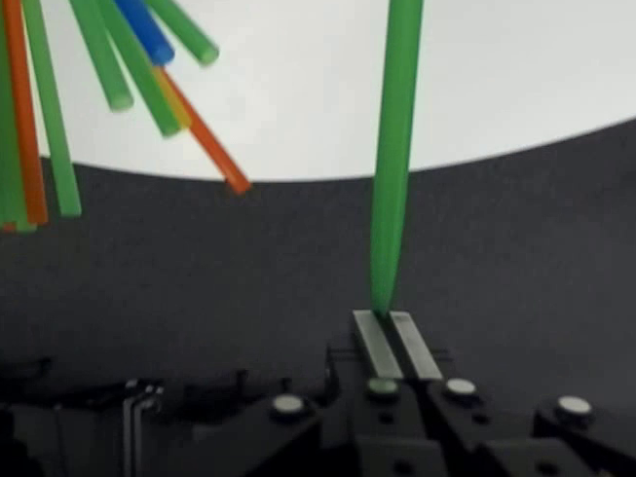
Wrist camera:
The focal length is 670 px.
What is the depth value of the spot at (153, 439), in feet? Return JSON. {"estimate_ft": 13.6}
the depth at the spot at (441, 126), in feet? Return JSON. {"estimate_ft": 2.1}
Report the depth value at the spot at (367, 232). In feet, please. Return JSON. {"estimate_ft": 7.8}
How much distance separates the camera from the spot at (491, 214), in feet? Return JSON. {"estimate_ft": 7.8}
